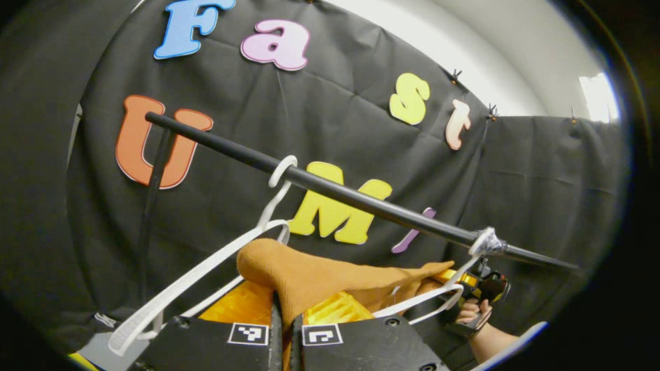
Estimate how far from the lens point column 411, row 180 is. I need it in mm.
785 mm
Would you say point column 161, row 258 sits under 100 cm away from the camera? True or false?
true
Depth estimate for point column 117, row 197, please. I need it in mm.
441 mm
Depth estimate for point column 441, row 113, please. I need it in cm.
79 cm
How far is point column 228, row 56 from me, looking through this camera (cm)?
47 cm
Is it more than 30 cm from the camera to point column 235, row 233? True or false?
true
